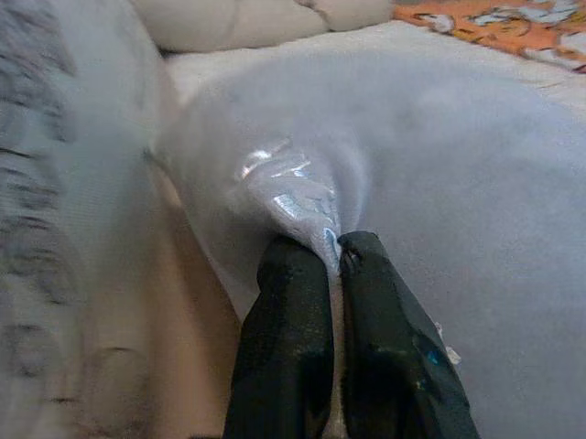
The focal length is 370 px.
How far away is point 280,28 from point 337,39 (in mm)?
135

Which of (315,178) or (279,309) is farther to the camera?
(315,178)

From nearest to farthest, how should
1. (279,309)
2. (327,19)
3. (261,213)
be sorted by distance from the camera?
(279,309) < (261,213) < (327,19)

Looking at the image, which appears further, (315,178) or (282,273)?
(315,178)

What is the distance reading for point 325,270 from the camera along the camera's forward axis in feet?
0.237

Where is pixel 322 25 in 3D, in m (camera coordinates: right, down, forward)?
(0.064, -0.470, 0.888)

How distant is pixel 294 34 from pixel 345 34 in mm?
123

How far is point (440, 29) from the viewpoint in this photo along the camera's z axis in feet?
2.862

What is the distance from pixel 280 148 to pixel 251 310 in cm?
5.1

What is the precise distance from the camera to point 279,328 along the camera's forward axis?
0.199 feet

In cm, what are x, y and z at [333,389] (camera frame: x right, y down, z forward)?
(0.7, 3.1, 6.9)

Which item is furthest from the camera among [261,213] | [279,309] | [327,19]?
[327,19]

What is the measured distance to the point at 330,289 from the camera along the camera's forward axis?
0.234 ft

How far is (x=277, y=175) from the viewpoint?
95 mm

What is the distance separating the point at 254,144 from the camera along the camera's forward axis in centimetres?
11.0

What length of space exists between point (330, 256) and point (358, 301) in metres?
0.013

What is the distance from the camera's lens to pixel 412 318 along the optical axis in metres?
0.066

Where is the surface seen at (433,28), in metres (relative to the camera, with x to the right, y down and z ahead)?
(0.326, -0.457, 0.878)

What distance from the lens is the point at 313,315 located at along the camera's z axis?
0.063 metres

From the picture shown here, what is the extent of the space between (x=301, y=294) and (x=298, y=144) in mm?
60

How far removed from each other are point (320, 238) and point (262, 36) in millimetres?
894

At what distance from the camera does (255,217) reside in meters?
0.087
